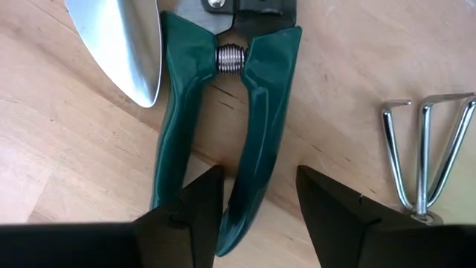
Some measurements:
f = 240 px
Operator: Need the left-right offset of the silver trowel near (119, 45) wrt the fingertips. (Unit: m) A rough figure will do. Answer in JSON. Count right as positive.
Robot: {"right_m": -0.05}
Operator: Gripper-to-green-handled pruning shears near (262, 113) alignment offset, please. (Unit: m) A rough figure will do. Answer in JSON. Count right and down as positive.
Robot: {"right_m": 0.00, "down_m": -0.03}
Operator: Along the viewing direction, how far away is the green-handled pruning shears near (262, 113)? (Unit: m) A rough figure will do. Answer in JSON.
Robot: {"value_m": 0.09}
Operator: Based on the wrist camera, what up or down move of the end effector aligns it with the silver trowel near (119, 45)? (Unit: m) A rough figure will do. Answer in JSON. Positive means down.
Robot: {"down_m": -0.06}
